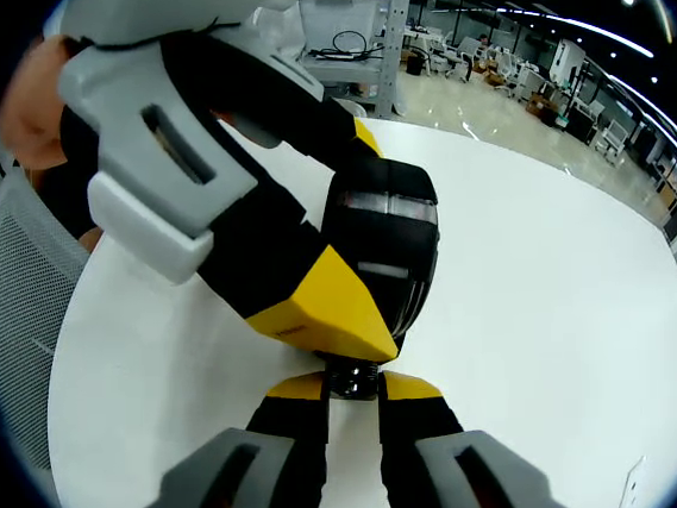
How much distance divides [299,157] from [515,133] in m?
3.130

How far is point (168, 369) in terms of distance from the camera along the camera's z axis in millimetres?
120

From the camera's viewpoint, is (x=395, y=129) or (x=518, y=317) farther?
(x=395, y=129)

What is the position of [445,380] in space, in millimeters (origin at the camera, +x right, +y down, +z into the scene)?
(60, 73, 122)

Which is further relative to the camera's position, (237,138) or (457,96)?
(457,96)

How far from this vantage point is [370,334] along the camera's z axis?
6.9 centimetres

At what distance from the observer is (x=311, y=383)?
9.1cm

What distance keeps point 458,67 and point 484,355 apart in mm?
4690

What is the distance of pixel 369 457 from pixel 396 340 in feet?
0.226

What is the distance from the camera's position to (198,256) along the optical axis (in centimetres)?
4.4

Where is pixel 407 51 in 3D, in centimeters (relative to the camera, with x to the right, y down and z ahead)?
(98.9, -313.7, 285.2)

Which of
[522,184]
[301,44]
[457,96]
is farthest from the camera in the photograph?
[457,96]

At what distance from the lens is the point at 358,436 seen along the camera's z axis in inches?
4.17

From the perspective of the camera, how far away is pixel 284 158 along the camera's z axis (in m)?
0.239

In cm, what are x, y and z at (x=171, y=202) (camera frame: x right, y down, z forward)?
(-3.0, -0.9, 3.8)

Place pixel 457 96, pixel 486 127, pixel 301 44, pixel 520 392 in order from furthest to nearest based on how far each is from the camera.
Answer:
pixel 457 96, pixel 486 127, pixel 301 44, pixel 520 392

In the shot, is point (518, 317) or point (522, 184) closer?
point (518, 317)

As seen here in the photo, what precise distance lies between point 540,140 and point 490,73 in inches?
85.28

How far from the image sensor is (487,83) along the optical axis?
325.7cm

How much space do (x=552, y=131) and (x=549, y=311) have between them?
4.405 m

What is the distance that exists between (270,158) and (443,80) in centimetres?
421.7

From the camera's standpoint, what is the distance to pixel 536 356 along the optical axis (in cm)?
12.4

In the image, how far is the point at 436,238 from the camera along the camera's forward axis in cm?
8.2
